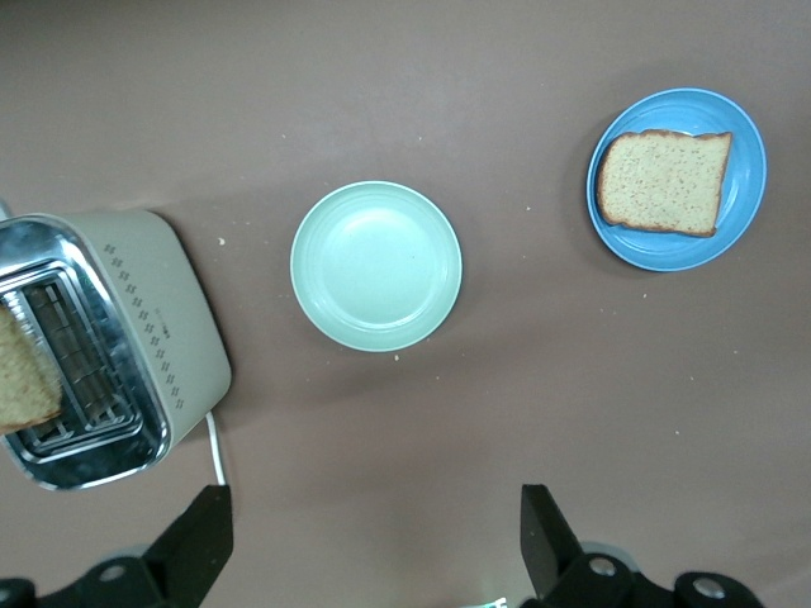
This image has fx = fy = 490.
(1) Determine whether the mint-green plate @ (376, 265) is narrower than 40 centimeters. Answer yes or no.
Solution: Yes.
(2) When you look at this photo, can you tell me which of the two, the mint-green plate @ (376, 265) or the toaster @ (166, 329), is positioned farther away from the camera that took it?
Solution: The mint-green plate.
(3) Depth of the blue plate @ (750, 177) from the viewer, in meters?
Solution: About 0.541 meters.
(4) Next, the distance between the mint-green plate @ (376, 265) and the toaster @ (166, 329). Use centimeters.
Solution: About 23.7 centimeters.
